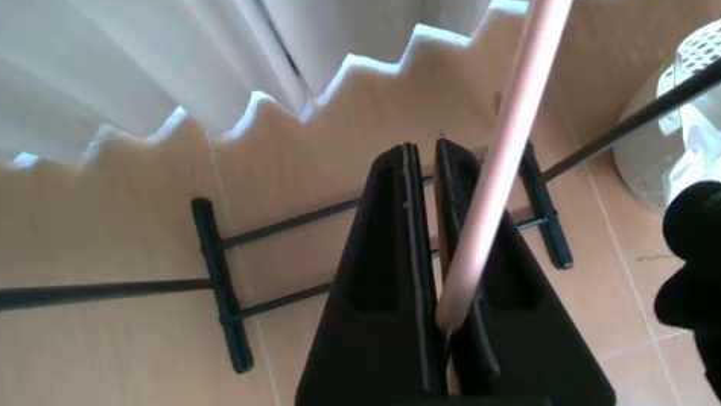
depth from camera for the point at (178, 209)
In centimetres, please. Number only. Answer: 122
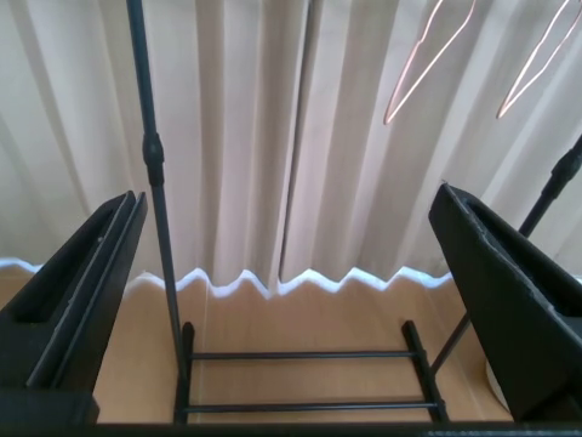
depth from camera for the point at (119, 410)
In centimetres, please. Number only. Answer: 110
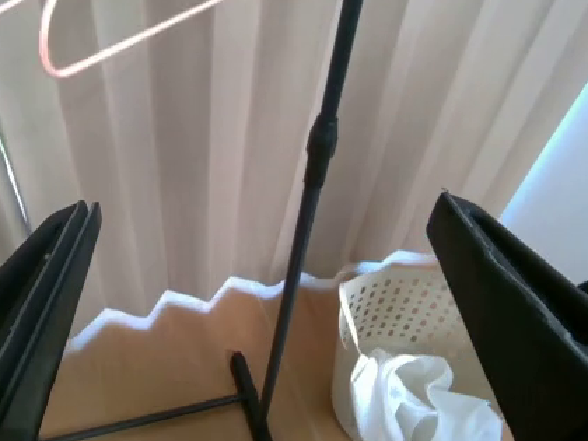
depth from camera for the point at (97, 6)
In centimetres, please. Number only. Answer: 71
